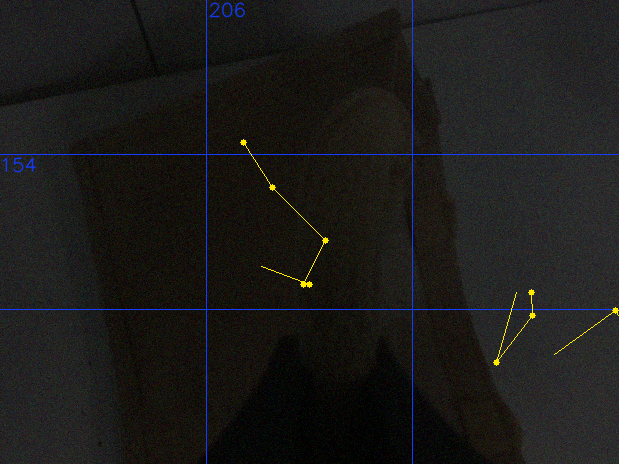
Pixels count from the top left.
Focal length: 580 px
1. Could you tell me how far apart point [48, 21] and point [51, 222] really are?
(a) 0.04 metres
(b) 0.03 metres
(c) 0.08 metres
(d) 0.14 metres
d
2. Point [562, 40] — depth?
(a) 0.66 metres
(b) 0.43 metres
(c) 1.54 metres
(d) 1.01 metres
b
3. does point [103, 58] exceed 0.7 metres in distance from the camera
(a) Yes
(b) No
b
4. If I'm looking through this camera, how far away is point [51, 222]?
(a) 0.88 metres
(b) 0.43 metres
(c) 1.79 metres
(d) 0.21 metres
b
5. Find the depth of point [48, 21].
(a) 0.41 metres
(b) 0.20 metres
a
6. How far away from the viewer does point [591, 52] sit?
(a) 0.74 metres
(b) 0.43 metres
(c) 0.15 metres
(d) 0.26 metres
b
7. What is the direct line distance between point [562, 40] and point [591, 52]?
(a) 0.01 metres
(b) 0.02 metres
b
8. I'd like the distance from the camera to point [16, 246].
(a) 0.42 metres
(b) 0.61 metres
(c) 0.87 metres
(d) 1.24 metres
a
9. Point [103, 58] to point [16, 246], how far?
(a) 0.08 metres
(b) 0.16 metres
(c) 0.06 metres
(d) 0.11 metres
b
